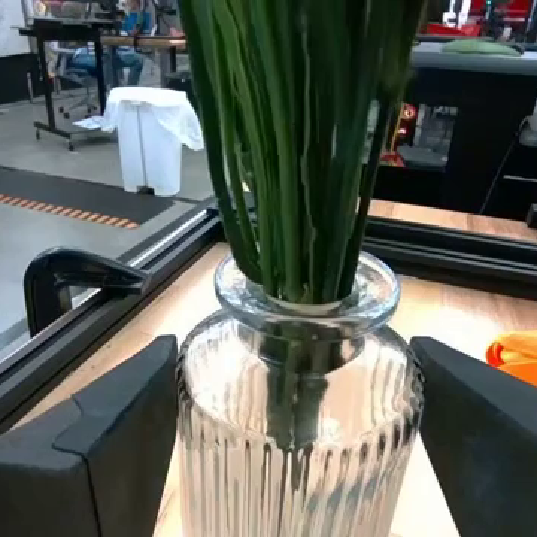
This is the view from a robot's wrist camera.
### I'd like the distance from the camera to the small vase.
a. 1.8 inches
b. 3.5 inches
b

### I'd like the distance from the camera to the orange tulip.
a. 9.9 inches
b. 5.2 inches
a

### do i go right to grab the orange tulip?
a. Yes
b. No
a

